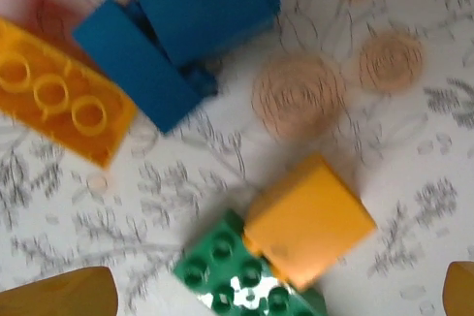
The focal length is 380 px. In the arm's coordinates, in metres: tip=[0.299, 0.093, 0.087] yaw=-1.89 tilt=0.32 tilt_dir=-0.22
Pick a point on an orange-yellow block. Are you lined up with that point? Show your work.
Orange-yellow block: at (307, 217)
Spot straight below the gripper: (283, 223)
Offset right in the image ~ 0.009 m
Offset up in the image ~ 0.003 m
Image right, in the arm's axes = (cos(yaw), sin(yaw)) = (cos(-1.89), sin(-1.89)) = (-0.314, -0.949)
Image up, in the arm's axes = (-sin(yaw), cos(yaw)) = (0.949, -0.314)
Move = offset right * image right + offset up * image up = 0.009 * (-0.314, -0.949) + 0.003 * (0.949, -0.314) = (0.000, -0.009) m
Target = tip + move = (0.299, 0.093) + (0.000, -0.009) = (0.299, 0.084) m
Length of the move = sqrt(0.000**2 + (-0.009)**2) = 0.009 m
Lined up (within 0.02 m)? 0.009 < 0.02, so yes
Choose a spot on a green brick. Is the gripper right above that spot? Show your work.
Green brick: at (255, 300)
Spot straight below the gripper: (283, 223)
Offset right in the image ~ -0.012 m
Offset up in the image ~ -0.037 m
Image right, in the arm's axes = (cos(yaw), sin(yaw)) = (cos(-1.89), sin(-1.89)) = (-0.314, -0.949)
Image up, in the arm's axes = (-sin(yaw), cos(yaw)) = (0.949, -0.314)
Move = offset right * image right + offset up * image up = -0.012 * (-0.314, -0.949) + (-0.037) * (0.949, -0.314) = (-0.031, 0.023) m
Target = tip + move = (0.299, 0.093) + (-0.031, 0.023) = (0.268, 0.116) m
Length of the move = sqrt((-0.031)**2 + 0.023**2) = 0.039 m
Lined up (within 0.02 m)? 0.039 >= 0.02, so no
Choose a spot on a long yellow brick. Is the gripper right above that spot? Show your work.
Long yellow brick: at (46, 85)
Spot straight below the gripper: (283, 223)
Offset right in the image ~ -0.090 m
Offset up in the image ~ 0.052 m
Image right, in the arm's axes = (cos(yaw), sin(yaw)) = (cos(-1.89), sin(-1.89)) = (-0.314, -0.949)
Image up, in the arm's axes = (-sin(yaw), cos(yaw)) = (0.949, -0.314)
Move = offset right * image right + offset up * image up = -0.090 * (-0.314, -0.949) + 0.052 * (0.949, -0.314) = (0.078, 0.069) m
Target = tip + move = (0.299, 0.093) + (0.078, 0.069) = (0.377, 0.162) m
Length of the move = sqrt(0.078**2 + 0.069**2) = 0.104 m
Lined up (within 0.02 m)? 0.104 >= 0.02, so no
